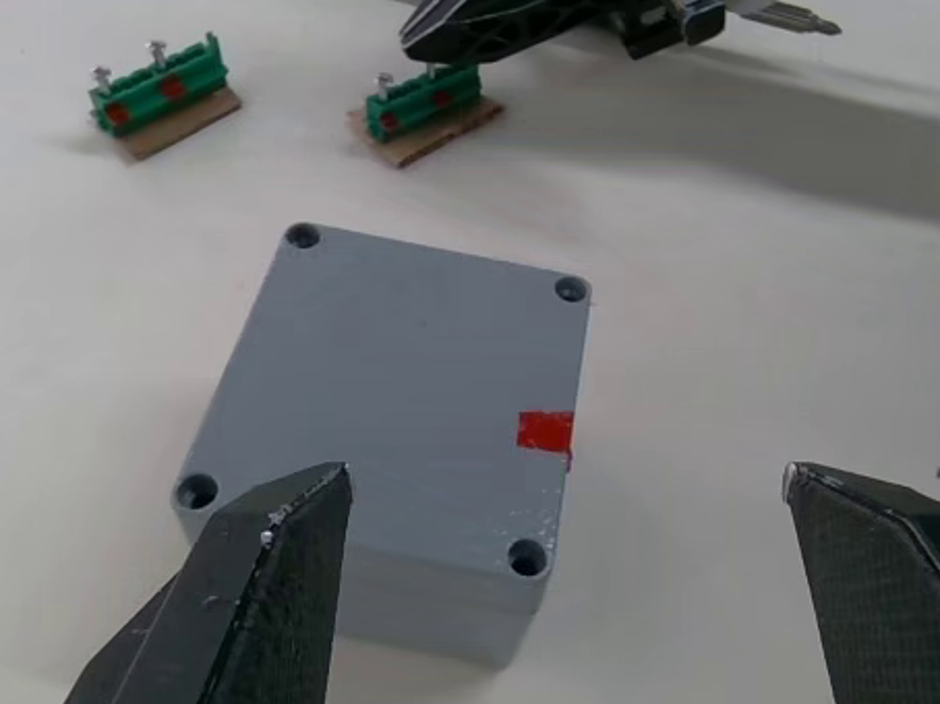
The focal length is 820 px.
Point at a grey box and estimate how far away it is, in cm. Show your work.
Pixel: (406, 363)
Endpoints: (211, 405), (564, 476)
Size in pixels = sqrt((564 - 211)**2 + (476 - 405)**2) = 360 px
Actual size ~ 7.0 cm
Depth = focal length * actual size / size in pixels = 820 * 7.0 / 360 = 15.9 cm
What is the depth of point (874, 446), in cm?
23.8
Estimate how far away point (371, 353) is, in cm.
16.9
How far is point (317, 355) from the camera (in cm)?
16.7
